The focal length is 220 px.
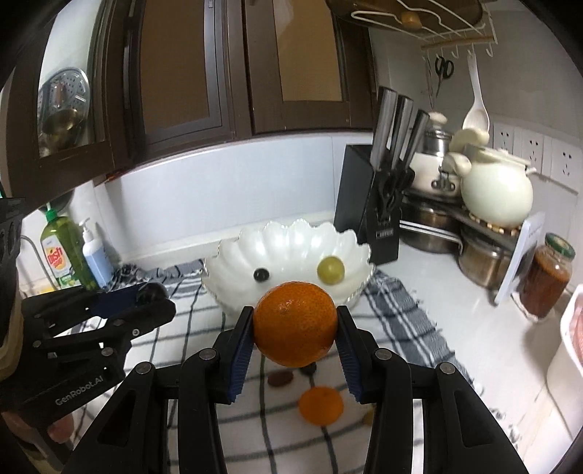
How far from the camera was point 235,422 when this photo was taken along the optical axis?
0.629ft

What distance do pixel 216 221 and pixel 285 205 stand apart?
167mm

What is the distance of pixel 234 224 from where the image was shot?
0.52 metres

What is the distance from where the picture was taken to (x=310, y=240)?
472mm

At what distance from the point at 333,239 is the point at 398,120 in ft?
0.85

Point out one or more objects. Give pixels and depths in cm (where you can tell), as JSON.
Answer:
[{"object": "jar", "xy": [547, 275]}, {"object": "knife block", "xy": [368, 204], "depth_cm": 37.6}]

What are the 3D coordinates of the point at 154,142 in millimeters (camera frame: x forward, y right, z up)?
(481, -388, 299)

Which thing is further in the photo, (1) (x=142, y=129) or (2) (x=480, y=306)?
(1) (x=142, y=129)

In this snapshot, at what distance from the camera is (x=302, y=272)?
429 millimetres

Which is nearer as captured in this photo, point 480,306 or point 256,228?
point 480,306

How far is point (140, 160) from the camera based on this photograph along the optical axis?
46.2cm

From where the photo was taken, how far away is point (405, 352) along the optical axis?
25.5 centimetres

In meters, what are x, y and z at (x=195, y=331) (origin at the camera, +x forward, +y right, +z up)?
(0.319, -0.160, -0.129)

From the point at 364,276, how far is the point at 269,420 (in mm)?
236

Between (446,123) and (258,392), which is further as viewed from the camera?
(446,123)

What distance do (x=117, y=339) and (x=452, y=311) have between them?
424mm

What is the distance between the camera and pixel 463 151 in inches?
11.59

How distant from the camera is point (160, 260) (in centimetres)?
48.0
